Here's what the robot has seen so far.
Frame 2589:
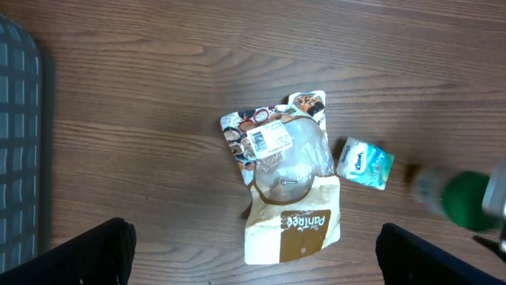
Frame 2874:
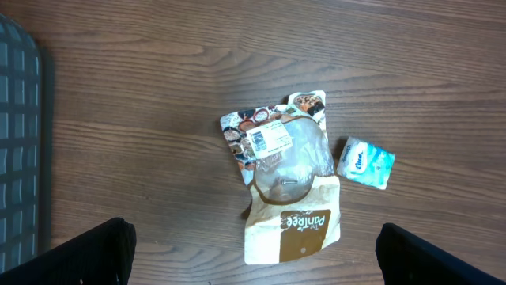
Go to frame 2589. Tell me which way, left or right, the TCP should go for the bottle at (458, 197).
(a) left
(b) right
(b) right
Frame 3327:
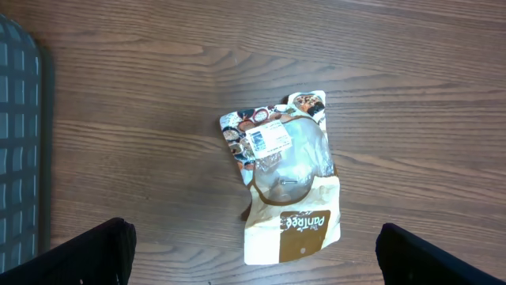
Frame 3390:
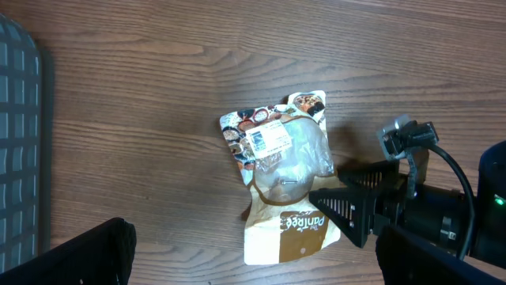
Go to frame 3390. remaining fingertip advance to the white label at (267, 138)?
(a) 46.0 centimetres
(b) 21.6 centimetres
(b) 21.6 centimetres
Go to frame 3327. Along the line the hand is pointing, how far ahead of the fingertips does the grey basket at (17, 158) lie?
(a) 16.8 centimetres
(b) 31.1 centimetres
(a) 16.8 centimetres
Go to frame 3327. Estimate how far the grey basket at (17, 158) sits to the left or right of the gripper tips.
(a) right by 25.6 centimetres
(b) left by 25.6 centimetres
(b) left by 25.6 centimetres
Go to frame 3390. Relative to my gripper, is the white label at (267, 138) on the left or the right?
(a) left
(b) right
(b) right
